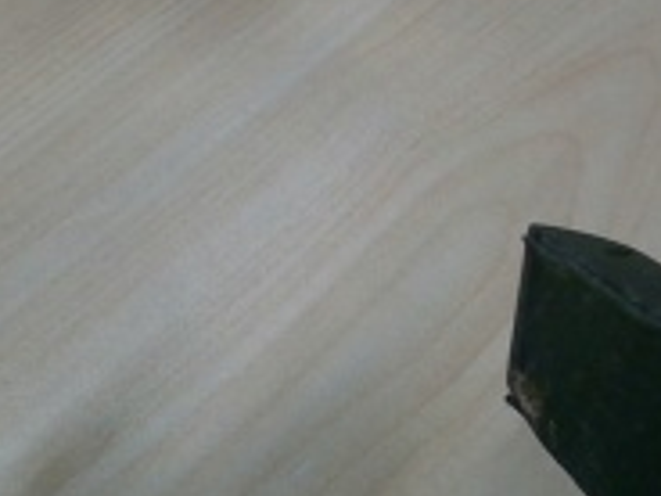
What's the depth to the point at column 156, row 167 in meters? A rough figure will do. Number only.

0.15

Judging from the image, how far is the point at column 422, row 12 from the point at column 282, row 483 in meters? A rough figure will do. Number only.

0.11

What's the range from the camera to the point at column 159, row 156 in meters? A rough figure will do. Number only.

0.15

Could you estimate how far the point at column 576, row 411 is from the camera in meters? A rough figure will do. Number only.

0.09

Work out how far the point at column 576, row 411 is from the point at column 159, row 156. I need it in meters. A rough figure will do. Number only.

0.09

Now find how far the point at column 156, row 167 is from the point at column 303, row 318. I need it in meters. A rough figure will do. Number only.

0.04

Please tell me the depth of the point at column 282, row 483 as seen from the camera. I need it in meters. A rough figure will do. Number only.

0.12

